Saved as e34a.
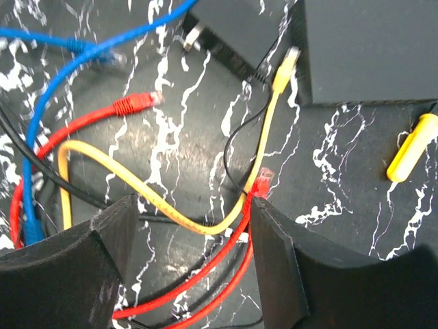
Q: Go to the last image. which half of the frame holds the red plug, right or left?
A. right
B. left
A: B. left
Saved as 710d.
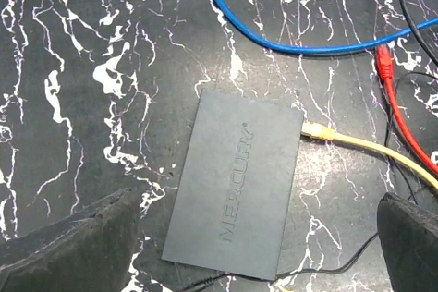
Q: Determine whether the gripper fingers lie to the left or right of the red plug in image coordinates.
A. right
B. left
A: B. left
